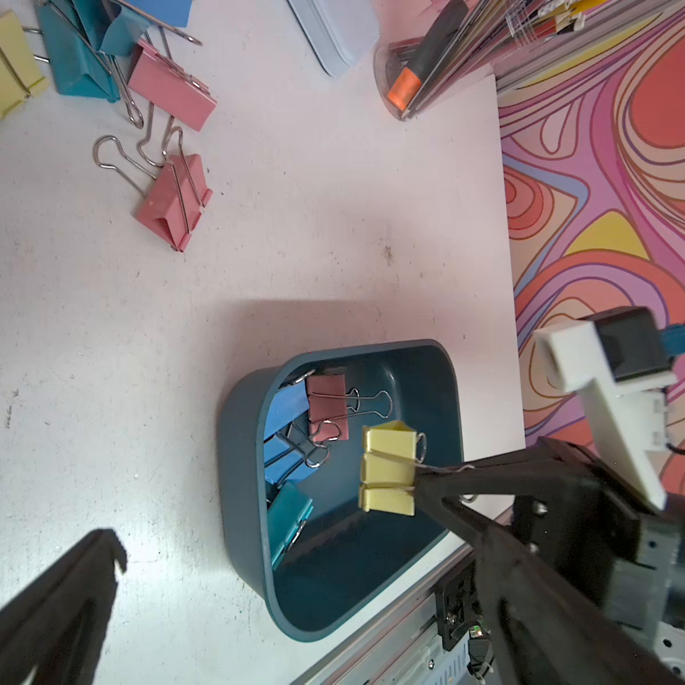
Q: Determine whether the yellow binder clip at (389, 462) is narrower than 0.06m. (yes/no)
A: yes
Q: How far off is the yellow binder clip at (389, 462) from whoever took this picture?
A: 0.252m
